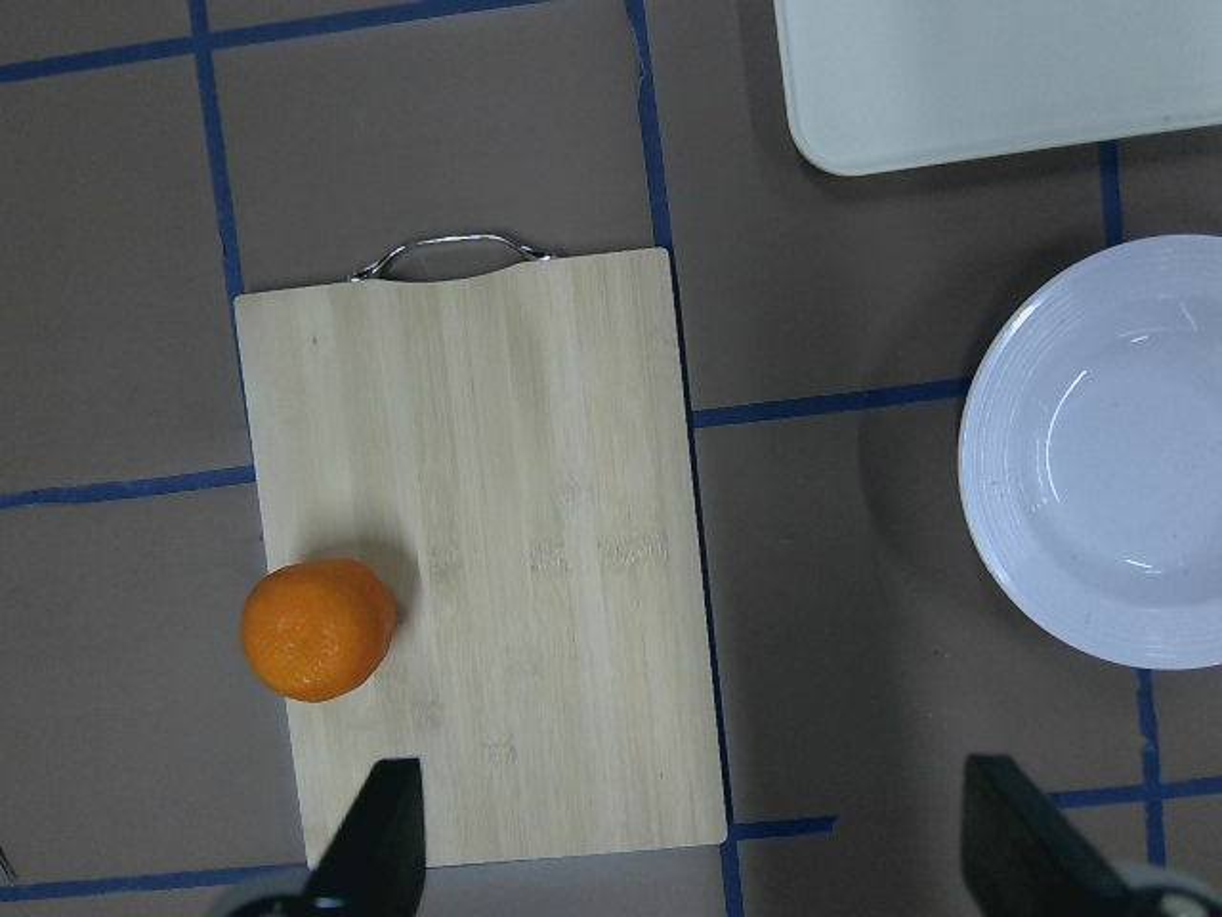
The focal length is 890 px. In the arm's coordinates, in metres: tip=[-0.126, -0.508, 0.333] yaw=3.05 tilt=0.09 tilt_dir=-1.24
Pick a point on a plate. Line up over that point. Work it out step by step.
Plate: pixel (1093, 415)
Going straight down, the gripper lands at: (666, 545)
Offset right in the image: about 0.231 m
Offset up in the image: about 0.067 m
Image right, in the arm's axes = (cos(yaw), sin(yaw)) = (cos(3.05), sin(3.05)) = (-0.996, 0.091)
Image up, in the arm's axes = (-sin(yaw), cos(yaw)) = (-0.091, -0.996)
Move = offset right * image right + offset up * image up = 0.231 * (-0.996, 0.091) + 0.067 * (-0.091, -0.996) = (-0.236, -0.046) m
New position = tip + move = (-0.126, -0.508) + (-0.236, -0.046) = (-0.362, -0.554) m
Length of the move = sqrt((-0.236)^2 + (-0.046)^2) = 0.240 m
Lined up before the move (within 0.02 m)? 0.240 >= 0.02, so no
